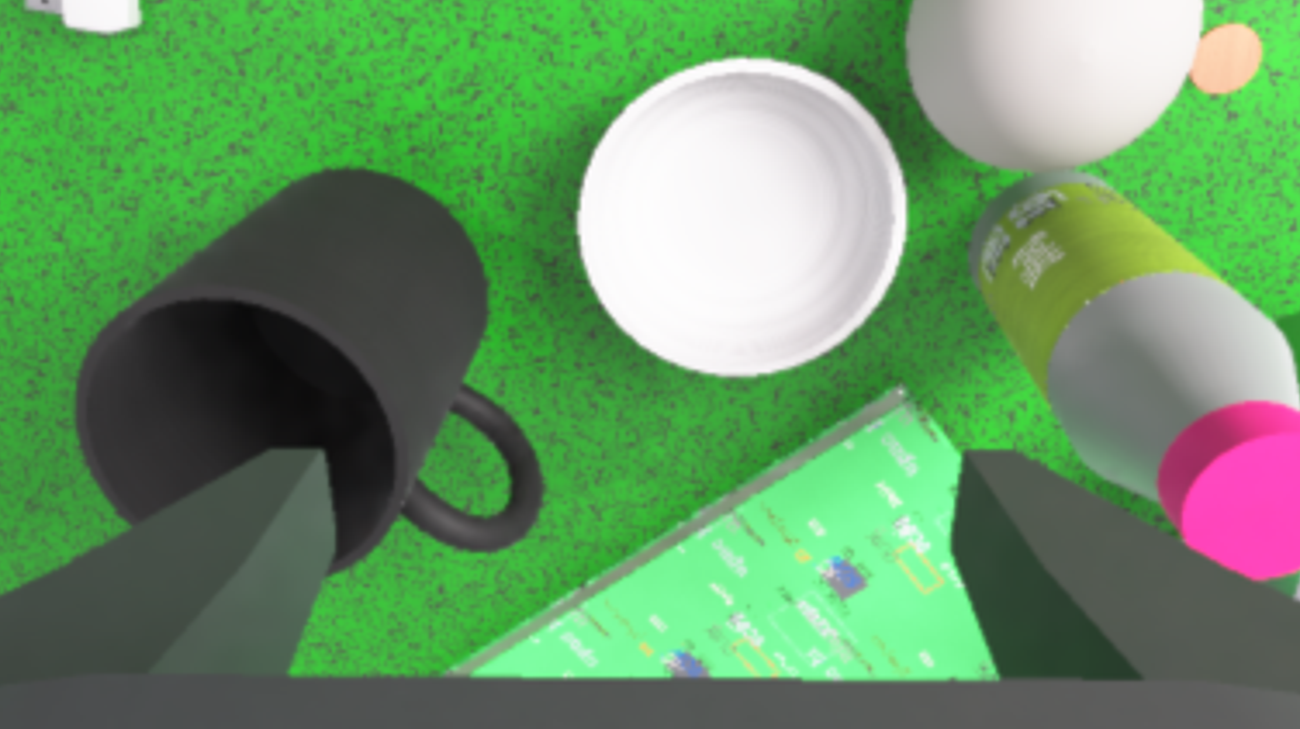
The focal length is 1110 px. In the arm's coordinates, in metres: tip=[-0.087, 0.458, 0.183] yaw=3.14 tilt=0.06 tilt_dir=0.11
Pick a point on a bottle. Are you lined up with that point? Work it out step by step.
Bottle: pixel (1163, 374)
Spot straight below the gripper: (687, 101)
Offset right in the image ≈ 0.096 m
Offset up in the image ≈ -0.032 m
Image right, in the arm's axes = (cos(yaw), sin(yaw)) = (cos(3.14), sin(3.14)) = (-1.000, 0.002)
Image up, in the arm's axes = (-sin(yaw), cos(yaw)) = (-0.002, -1.000)
Move = offset right × image right + offset up × image up = 0.096 × (-1.000, 0.002) + (-0.032) × (-0.002, -1.000) = (-0.096, 0.032) m
Goal = tip + move = (-0.087, 0.458) + (-0.096, 0.032) = (-0.183, 0.490) m
Length of the move = √((-0.096)² + 0.032²) = 0.101 m
Lined up (within 0.02 m)? 0.101 ≥ 0.02, so no
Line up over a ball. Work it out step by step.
Ball: pixel (1052, 25)
Spot straight below the gripper: (687, 101)
Offset right in the image ≈ 0.080 m
Offset up in the image ≈ 0.026 m
Image right, in the arm's axes = (cos(yaw), sin(yaw)) = (cos(3.14), sin(3.14)) = (-1.000, 0.002)
Image up, in the arm's axes = (-sin(yaw), cos(yaw)) = (-0.002, -1.000)
Move = offset right × image right + offset up × image up = 0.080 × (-1.000, 0.002) + 0.026 × (-0.002, -1.000) = (-0.080, -0.026) m
Goal = tip + move = (-0.087, 0.458) + (-0.080, -0.026) = (-0.167, 0.432) m
Length of the move = √((-0.080)² + (-0.026)²) = 0.084 m
Lined up before the move (within 0.02 m)? 0.084 ≥ 0.02, so no
